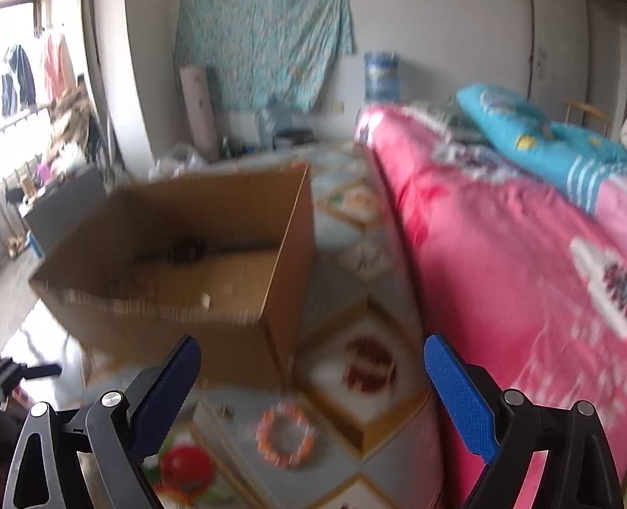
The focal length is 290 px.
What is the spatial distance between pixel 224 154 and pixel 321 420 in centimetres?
221.6

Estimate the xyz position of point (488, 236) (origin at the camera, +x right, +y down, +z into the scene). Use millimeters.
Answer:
(227, -25, 325)

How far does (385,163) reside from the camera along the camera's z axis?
61.5 centimetres

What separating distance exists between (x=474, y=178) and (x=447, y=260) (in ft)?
0.802

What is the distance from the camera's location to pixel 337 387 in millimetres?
237

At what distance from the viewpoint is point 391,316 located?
298 mm

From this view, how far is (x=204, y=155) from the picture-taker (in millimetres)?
2038

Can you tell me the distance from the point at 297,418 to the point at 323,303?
13.2 centimetres

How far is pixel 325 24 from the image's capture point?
61.65 inches

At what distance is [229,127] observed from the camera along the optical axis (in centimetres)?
208.7

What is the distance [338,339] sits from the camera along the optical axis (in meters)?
0.276

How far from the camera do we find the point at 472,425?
67mm

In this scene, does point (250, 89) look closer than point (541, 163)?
No

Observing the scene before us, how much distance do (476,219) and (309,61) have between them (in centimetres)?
196.2

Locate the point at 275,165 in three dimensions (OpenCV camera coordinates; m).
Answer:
(-0.086, -0.202, 0.628)

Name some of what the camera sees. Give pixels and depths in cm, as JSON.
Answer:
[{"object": "box", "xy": [193, 252], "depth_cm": 37.6}]

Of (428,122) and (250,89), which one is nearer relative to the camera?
(428,122)

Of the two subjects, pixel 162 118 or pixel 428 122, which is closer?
pixel 428 122
